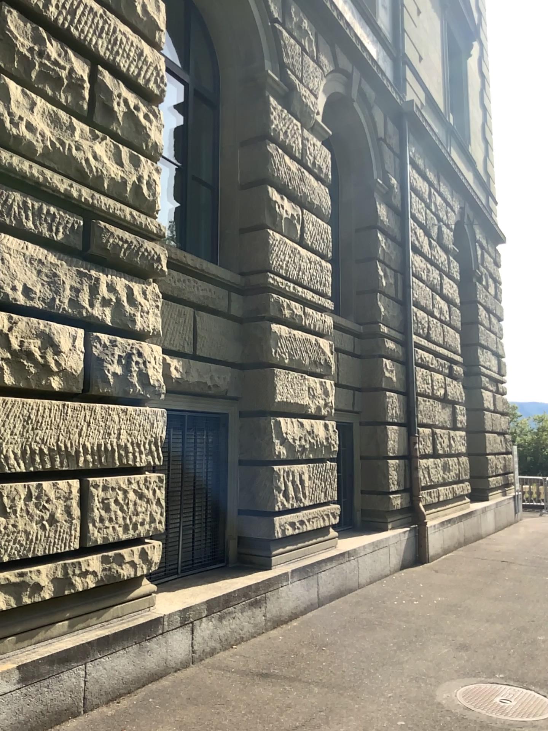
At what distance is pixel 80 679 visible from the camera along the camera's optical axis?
3.75m

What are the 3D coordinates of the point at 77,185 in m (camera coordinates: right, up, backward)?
(-1.40, 1.23, -4.32)

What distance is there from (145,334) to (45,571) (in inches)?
74.1

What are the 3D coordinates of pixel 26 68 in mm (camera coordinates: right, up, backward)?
(-1638, 1915, -4012)

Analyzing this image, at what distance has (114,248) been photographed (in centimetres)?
457

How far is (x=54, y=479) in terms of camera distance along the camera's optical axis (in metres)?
3.85

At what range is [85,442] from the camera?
13.4 ft

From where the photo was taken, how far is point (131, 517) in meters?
4.43

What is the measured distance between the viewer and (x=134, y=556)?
14.5 feet

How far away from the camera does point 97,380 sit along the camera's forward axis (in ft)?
13.9

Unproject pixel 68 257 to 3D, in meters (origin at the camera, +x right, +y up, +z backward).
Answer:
(-1.41, 0.69, -4.17)

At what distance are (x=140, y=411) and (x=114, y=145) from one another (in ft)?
6.84

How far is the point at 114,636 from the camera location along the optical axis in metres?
3.98

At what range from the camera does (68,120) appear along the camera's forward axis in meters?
4.28
